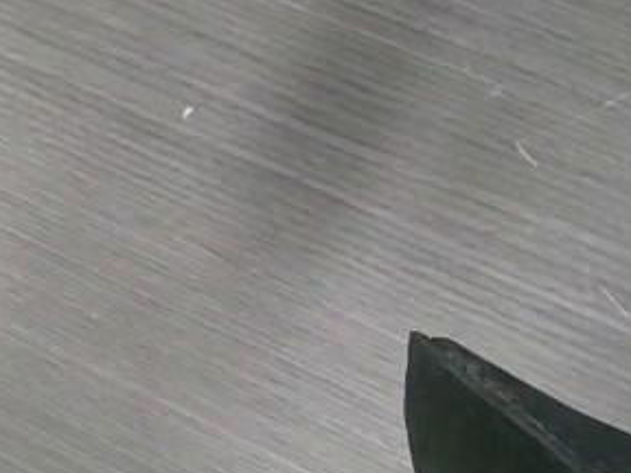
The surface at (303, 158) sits 280mm from the camera.
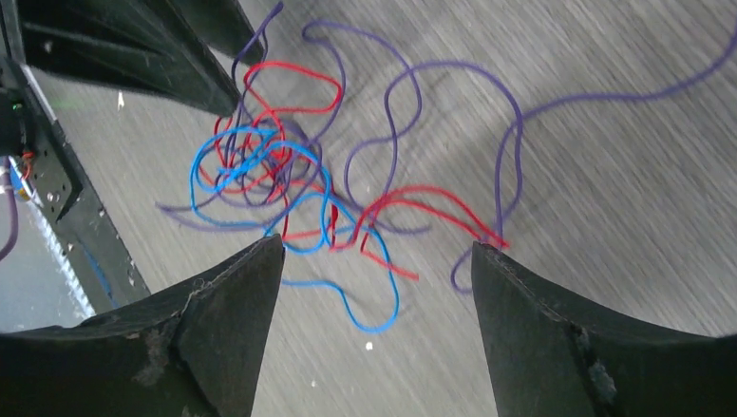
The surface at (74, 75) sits 171mm from the camera.
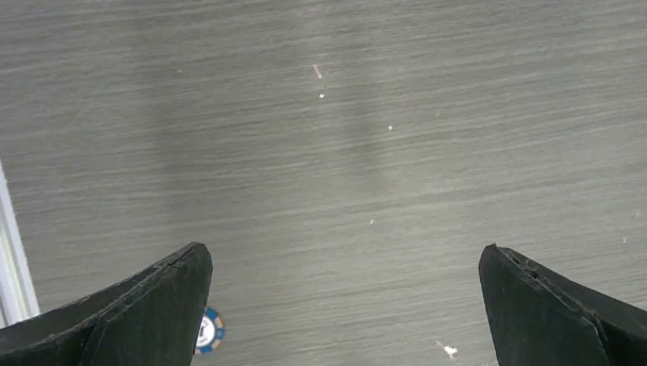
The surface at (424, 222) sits 353mm from the camera.
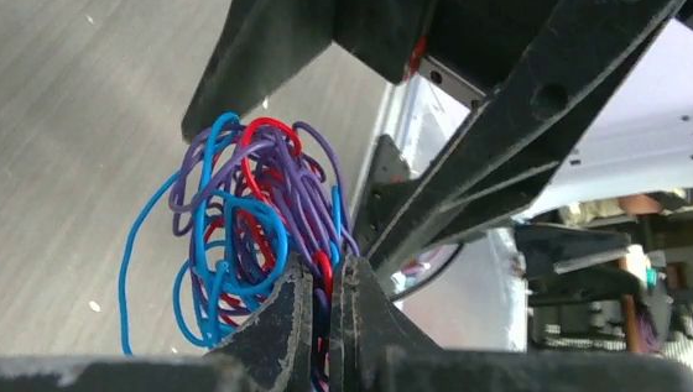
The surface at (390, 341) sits 83mm from the camera.
